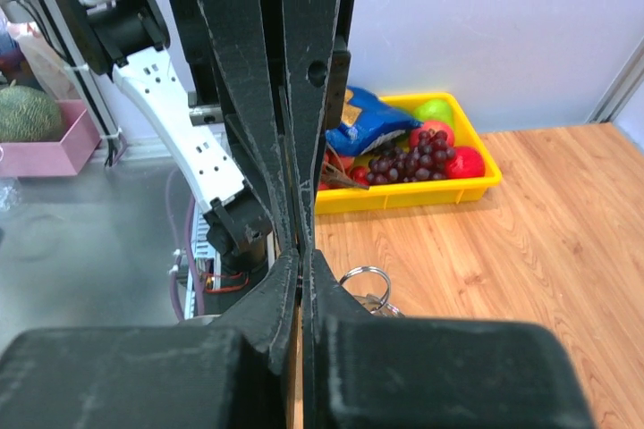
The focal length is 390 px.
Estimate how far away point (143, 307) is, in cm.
53.5
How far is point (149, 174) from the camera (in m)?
0.709
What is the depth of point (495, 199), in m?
0.656
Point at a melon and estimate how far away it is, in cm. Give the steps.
Pixel: (23, 112)
Opposite edges: (24, 86), (26, 141)
Size in pixels = √((26 − 24)² + (141 − 86)²) = 55 px
Physical size ≈ 9.9 cm
Depth = focal length × physical size / size in pixels = 390 × 9.9 / 55 = 70.2 cm
